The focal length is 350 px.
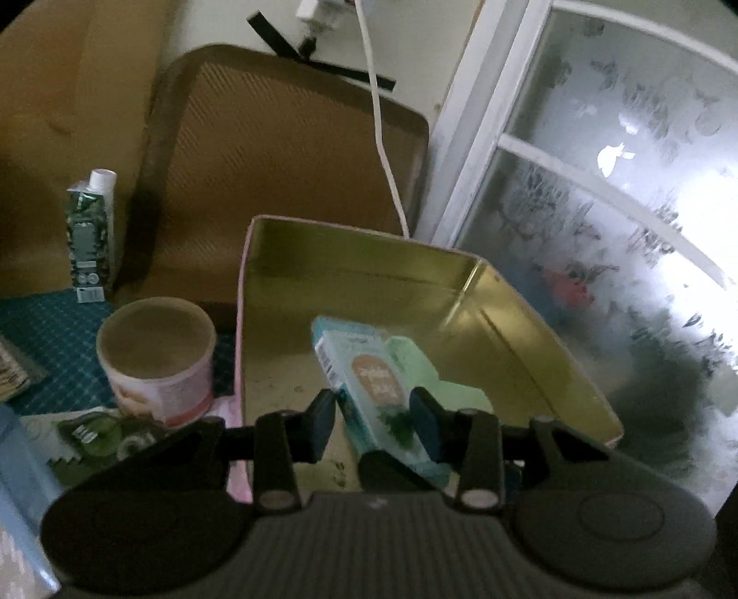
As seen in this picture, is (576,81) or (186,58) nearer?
(186,58)

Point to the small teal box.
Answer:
[373,392]

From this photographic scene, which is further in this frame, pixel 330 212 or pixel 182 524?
pixel 330 212

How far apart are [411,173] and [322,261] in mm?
178

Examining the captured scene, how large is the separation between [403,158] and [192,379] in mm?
363

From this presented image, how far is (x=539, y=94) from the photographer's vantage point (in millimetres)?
373

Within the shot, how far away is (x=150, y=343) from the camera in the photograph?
0.589 feet

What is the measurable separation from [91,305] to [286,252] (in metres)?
0.218

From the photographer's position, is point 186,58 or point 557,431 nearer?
point 557,431

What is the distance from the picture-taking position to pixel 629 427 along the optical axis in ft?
1.140

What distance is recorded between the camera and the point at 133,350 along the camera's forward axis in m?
0.170

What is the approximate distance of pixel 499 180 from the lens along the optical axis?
45.6 cm

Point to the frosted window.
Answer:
(613, 221)

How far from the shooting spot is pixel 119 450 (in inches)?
5.86

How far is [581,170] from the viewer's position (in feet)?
1.172

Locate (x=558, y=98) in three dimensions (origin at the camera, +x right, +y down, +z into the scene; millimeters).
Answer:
(248, -301, 354)

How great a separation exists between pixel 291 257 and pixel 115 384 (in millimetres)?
232

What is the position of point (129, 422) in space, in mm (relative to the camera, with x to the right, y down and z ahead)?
(-155, 66, 165)

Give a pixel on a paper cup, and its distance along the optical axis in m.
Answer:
(156, 360), 0.172 m

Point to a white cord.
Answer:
[378, 138]

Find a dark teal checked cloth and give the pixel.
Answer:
(50, 336)

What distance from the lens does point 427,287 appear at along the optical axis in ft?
1.444

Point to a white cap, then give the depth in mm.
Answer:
[102, 180], 216 mm
